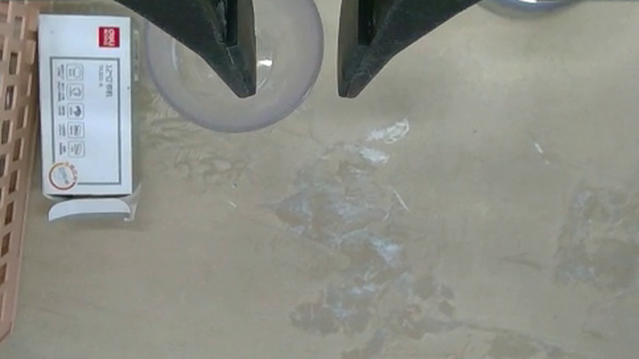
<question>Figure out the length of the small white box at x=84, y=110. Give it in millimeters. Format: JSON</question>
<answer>{"result_mm": 111}</answer>
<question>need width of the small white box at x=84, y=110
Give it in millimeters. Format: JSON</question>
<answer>{"result_mm": 54}</answer>
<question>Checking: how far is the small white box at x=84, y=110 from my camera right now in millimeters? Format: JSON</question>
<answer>{"result_mm": 316}</answer>
